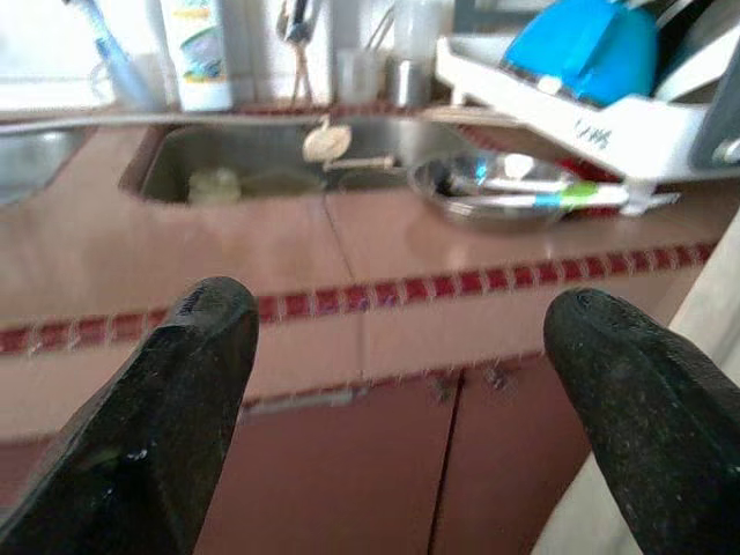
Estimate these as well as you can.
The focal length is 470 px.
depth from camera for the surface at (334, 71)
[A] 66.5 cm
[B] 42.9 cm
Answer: A
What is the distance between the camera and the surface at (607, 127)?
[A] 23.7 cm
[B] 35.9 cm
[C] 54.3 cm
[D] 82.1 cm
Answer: B
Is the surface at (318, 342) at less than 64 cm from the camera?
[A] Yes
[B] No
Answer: A
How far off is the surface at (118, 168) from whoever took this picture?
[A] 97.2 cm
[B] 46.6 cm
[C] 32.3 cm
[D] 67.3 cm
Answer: B
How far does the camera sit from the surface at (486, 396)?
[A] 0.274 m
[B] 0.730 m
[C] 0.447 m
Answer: C
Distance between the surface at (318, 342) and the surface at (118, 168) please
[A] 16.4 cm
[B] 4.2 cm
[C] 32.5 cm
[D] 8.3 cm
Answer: C
